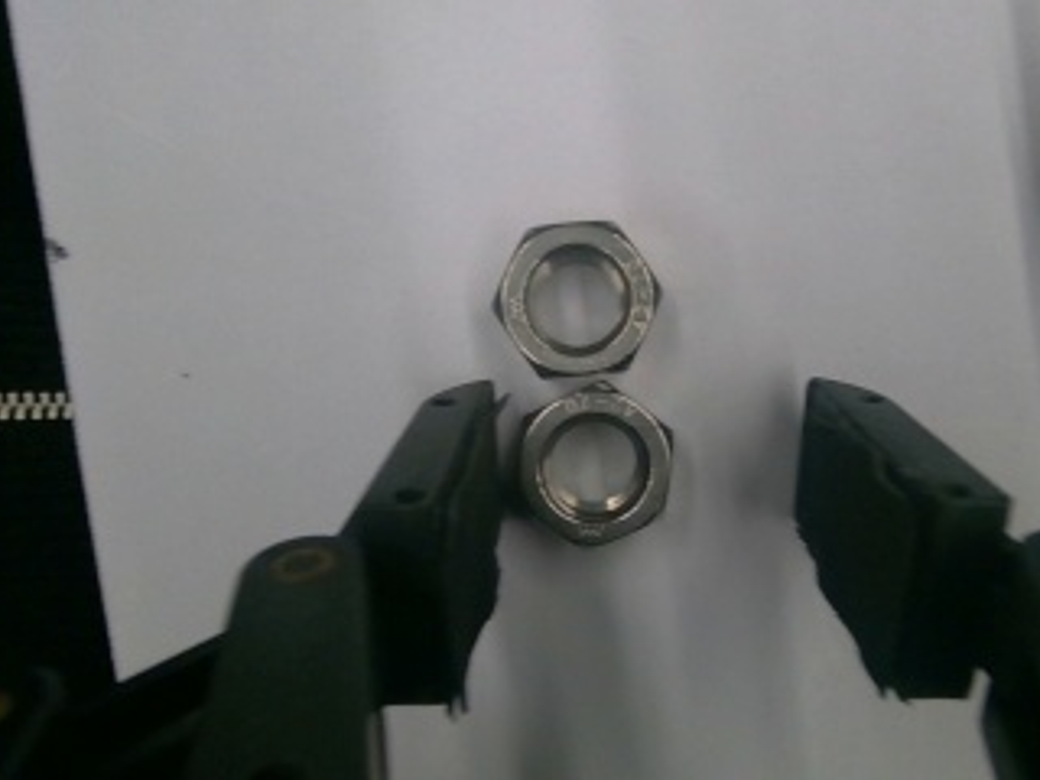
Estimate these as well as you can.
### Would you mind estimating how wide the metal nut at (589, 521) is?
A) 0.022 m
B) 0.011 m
A

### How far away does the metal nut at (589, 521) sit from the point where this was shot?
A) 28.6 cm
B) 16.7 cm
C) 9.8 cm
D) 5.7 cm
C

